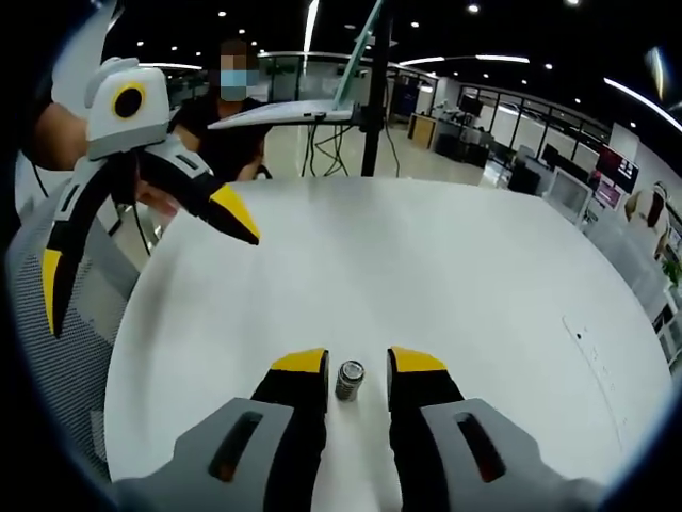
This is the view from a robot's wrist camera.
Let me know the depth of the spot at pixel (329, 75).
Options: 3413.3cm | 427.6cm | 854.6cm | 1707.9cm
427.6cm
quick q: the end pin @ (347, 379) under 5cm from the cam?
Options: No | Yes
No
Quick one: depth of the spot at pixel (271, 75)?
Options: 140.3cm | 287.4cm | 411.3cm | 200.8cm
411.3cm
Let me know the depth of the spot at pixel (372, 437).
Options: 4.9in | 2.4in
4.9in
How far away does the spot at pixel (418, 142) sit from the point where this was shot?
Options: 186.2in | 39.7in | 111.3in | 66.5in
186.2in
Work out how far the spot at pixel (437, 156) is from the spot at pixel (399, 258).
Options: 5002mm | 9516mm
5002mm
